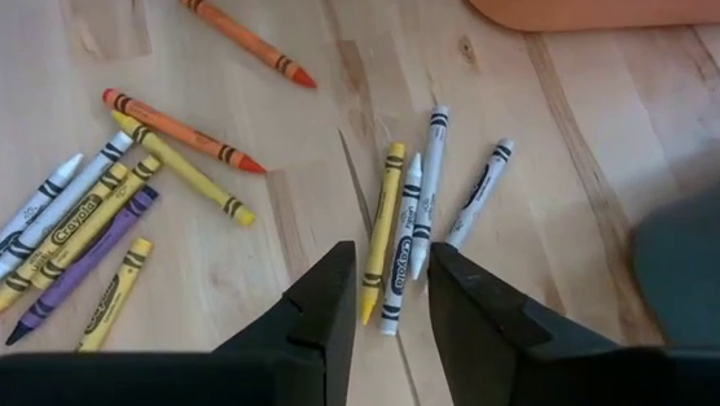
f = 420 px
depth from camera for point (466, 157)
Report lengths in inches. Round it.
9

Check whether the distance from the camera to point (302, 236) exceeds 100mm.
Yes

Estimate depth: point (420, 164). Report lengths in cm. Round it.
22

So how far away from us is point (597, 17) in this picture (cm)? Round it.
22

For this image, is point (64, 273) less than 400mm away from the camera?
Yes

